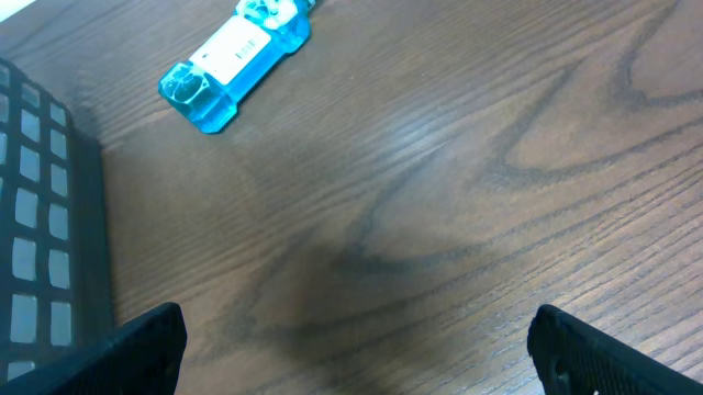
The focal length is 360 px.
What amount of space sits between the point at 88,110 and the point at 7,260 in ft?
0.726

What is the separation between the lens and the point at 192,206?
0.276 m

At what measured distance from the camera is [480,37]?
0.901ft

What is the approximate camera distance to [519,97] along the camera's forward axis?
0.810 feet

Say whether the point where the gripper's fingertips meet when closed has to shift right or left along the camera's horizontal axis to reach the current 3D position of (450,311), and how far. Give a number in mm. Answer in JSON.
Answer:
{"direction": "right", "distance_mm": 57}

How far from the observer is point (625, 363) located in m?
0.063

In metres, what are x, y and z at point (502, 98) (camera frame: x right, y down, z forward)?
(0.105, -0.070, 0.250)

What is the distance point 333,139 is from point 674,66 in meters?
0.231

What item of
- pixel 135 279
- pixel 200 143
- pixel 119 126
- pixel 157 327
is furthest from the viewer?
pixel 119 126

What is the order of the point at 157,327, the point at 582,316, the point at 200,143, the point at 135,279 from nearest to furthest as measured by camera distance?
1. the point at 157,327
2. the point at 582,316
3. the point at 135,279
4. the point at 200,143

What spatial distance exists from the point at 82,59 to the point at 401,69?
1.186ft

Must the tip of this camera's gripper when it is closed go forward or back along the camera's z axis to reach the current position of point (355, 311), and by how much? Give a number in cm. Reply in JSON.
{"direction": "forward", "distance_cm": 12.2}

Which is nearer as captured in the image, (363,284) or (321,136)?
(363,284)

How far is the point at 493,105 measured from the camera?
0.817 ft

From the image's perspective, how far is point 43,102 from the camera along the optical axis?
0.269 m

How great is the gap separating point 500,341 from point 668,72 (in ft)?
0.670

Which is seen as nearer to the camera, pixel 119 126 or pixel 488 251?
pixel 488 251

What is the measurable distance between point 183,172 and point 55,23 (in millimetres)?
338

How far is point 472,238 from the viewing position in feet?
0.712

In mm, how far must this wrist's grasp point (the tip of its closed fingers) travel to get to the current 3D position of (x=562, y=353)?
51

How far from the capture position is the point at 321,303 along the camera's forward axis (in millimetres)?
224

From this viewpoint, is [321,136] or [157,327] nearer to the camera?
[157,327]

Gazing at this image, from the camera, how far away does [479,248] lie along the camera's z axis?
21.4 centimetres

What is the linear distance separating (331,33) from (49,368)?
0.311m

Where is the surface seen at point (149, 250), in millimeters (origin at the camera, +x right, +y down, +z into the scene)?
(-155, 40, 270)

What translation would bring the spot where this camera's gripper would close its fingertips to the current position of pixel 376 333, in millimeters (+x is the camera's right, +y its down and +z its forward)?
(14, 46, 114)

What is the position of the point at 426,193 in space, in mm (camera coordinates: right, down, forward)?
(48, -3, 236)
